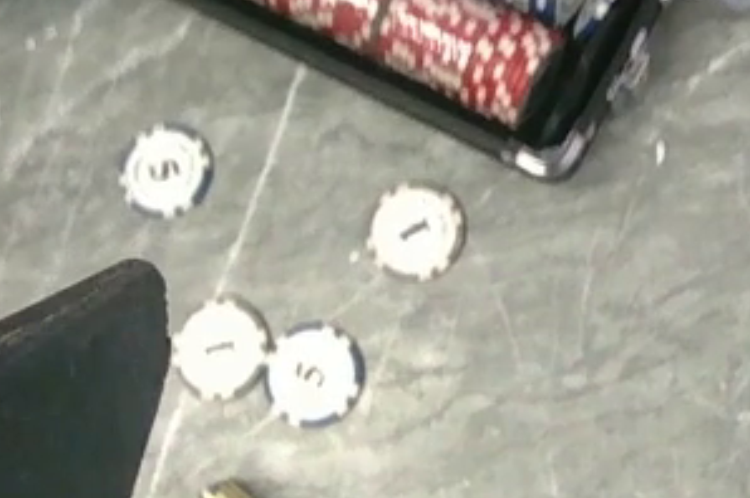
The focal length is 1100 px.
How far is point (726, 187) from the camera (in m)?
0.431
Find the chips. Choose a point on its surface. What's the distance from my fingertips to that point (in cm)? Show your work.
Where the fingertips would meet: pixel (480, 283), depth ≈ 14.9 cm
Chips: pixel (313, 373), depth ≈ 43.0 cm
Ahead = object depth - fingertip depth = 43.0 - 14.9 = 28.1 cm
Right of the fingertips ≈ -7.7 cm
Down from the fingertips ≈ 7.1 cm
Distance = sqrt(ahead^2 + right^2 + down^2) = sqrt(28.1^2 + (-7.7)^2 + 7.1^2) = 30.0 cm
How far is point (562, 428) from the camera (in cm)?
41.6
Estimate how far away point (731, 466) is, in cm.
40.6
